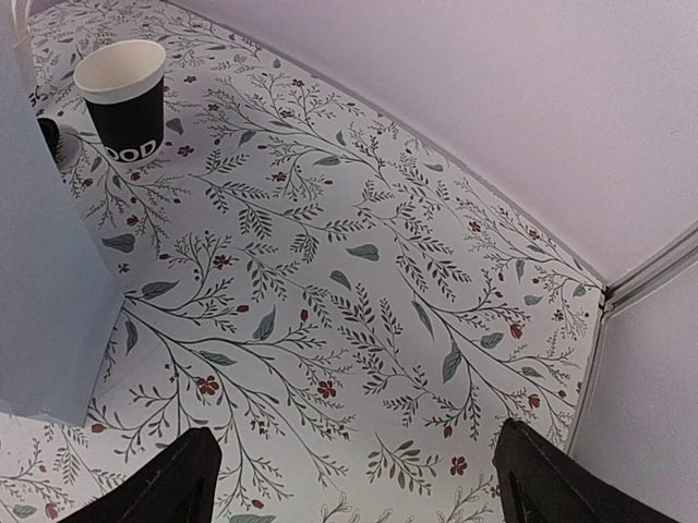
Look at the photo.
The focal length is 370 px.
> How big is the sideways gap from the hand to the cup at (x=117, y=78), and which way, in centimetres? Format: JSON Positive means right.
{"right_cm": -22.7}
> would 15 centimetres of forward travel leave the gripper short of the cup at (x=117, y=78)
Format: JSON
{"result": true}
